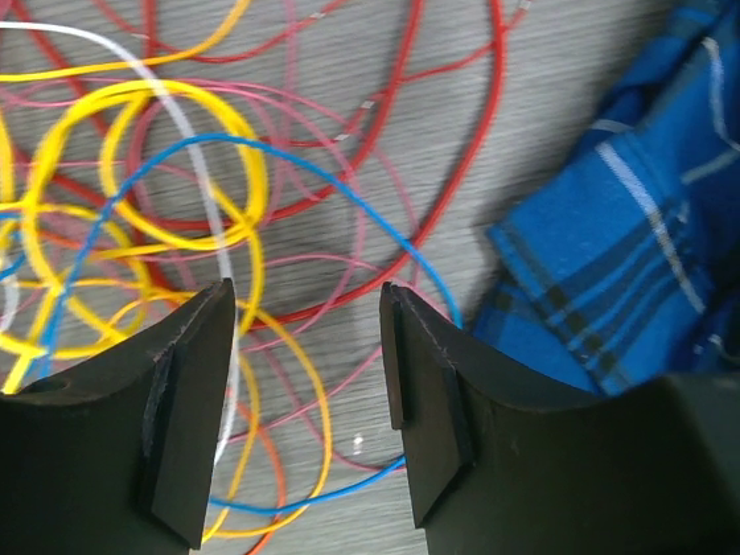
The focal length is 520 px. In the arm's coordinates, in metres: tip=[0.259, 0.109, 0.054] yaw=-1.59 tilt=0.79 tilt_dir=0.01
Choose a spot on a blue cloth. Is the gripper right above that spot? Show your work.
Blue cloth: at (615, 295)
Where the gripper would land: (314, 278)
Gap right in the picture ≈ 0.098 m
Gap up in the picture ≈ 0.000 m
Picture right, in the arm's axes = (cos(yaw), sin(yaw)) = (cos(-1.59), sin(-1.59)) = (-0.019, -1.000)
Picture up, in the arm's axes = (-sin(yaw), cos(yaw)) = (1.000, -0.019)
Move = gap right × picture right + gap up × picture up = 0.098 × (-0.019, -1.000) + 0.000 × (1.000, -0.019) = (-0.002, -0.098) m
New position = tip + move = (0.259, 0.109) + (-0.002, -0.098) = (0.257, 0.011) m
Length of the move = √((-0.002)² + (-0.098)²) = 0.098 m
Lined up (within 0.02 m)? 0.098 ≥ 0.02, so no
